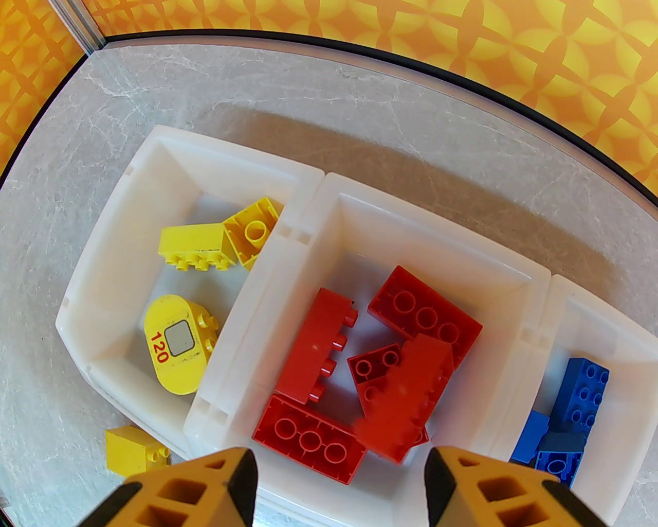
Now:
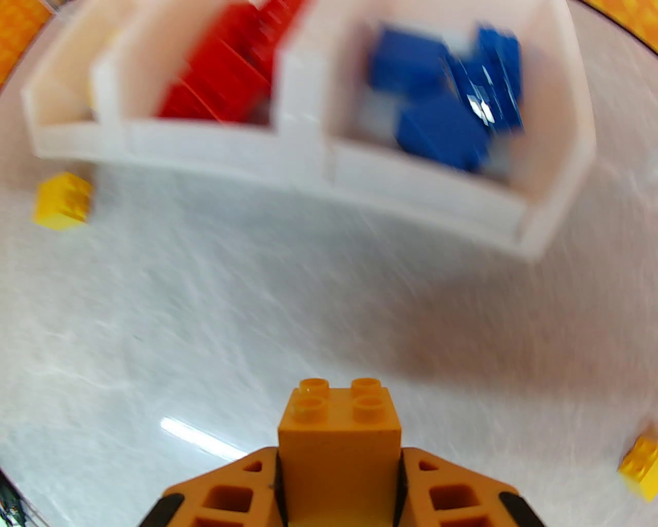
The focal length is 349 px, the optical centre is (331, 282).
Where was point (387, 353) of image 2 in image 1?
out of view
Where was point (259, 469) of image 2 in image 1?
on the gripper
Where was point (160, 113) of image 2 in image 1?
[258, 440]
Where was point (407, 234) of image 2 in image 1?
out of view
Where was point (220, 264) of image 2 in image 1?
out of view
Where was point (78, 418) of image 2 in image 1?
out of view
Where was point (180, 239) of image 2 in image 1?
out of view
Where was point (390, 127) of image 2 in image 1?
hidden
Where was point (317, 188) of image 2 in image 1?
out of view
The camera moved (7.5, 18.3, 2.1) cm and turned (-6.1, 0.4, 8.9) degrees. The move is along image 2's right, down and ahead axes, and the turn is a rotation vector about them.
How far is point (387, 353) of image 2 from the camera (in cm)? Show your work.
Same point in image 1: out of view, so can't triangulate
Depth ~ 17.3 cm
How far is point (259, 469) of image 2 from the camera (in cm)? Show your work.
Same point in image 1: it moves with the camera, so can't triangulate
Depth ~ 7.5 cm
